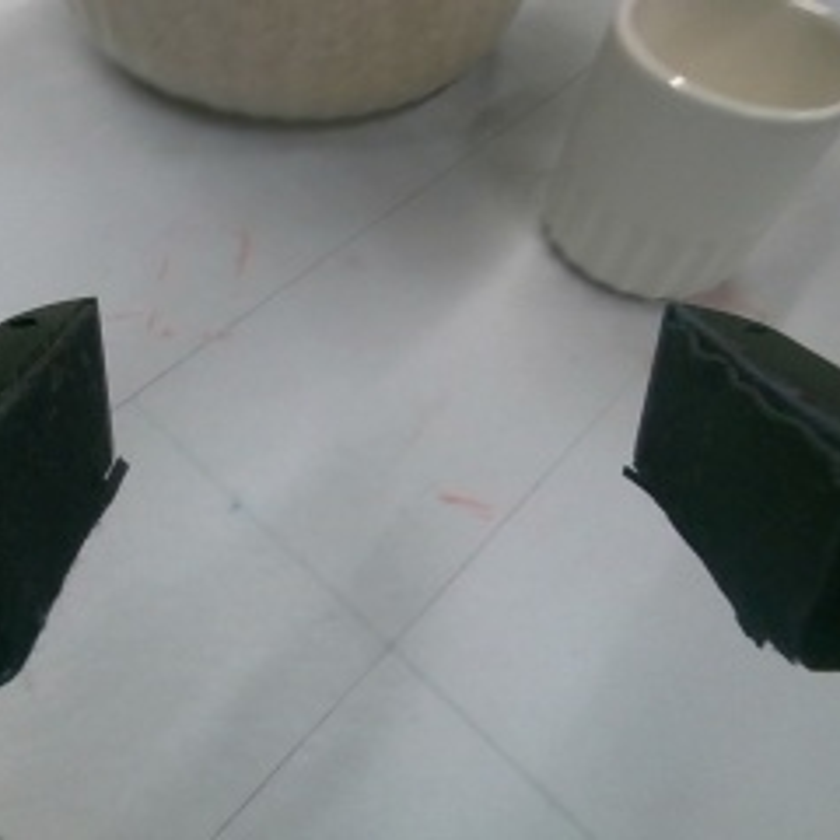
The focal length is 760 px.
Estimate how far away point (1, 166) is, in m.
0.244
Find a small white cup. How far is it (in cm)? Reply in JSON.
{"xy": [761, 113], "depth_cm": 17.0}
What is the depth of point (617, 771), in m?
0.157
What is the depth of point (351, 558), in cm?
18.0
